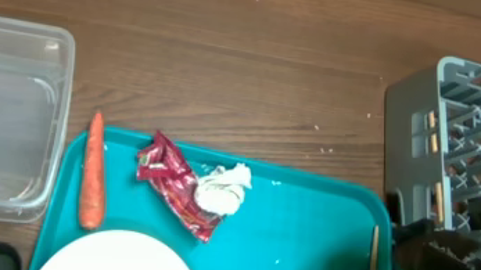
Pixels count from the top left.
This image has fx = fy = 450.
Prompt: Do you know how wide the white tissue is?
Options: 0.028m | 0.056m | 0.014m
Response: 0.056m

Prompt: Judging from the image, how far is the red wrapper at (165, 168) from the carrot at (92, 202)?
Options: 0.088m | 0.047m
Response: 0.088m

